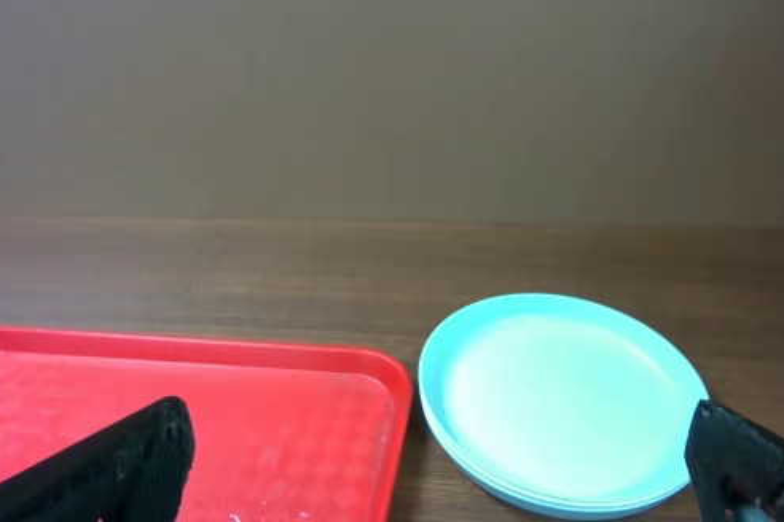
Question: Report the depth value at the red tray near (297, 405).
Answer: That's 0.357 metres.

Question: sideways move needed to align with the red tray?
Answer: 0.100 metres to the left, approximately.

